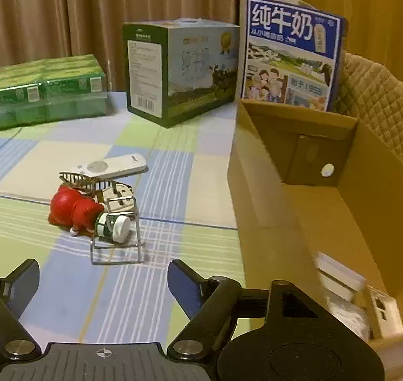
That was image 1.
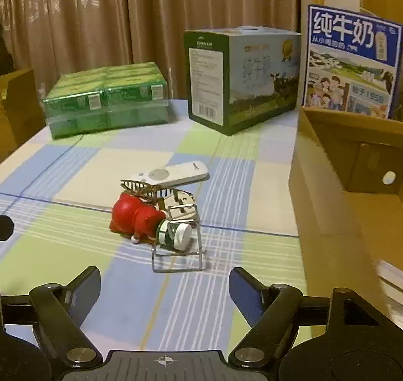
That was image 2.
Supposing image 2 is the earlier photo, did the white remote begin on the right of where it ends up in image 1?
Yes
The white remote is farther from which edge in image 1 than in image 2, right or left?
Right
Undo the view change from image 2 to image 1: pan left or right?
Left
